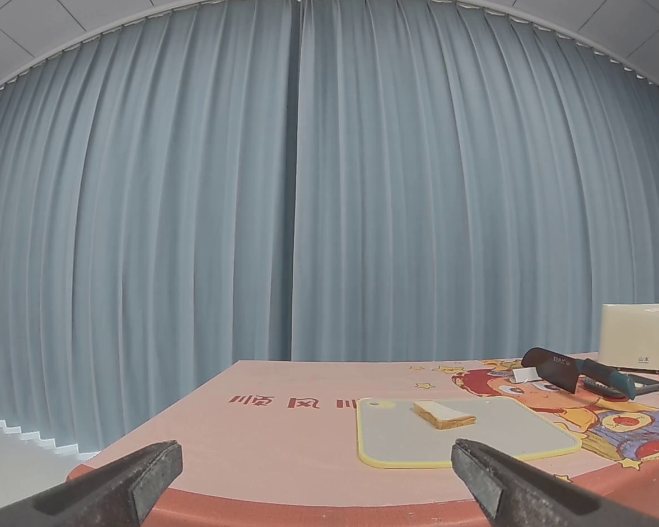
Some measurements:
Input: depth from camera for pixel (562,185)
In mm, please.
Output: 1370 millimeters
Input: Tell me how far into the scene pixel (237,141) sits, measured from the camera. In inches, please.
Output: 52.4 inches
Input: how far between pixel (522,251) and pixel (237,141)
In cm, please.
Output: 147.4 centimeters
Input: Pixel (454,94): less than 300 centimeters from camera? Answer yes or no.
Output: yes
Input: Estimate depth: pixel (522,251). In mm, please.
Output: 1324 millimeters
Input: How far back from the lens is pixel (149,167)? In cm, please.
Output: 134.9 centimeters
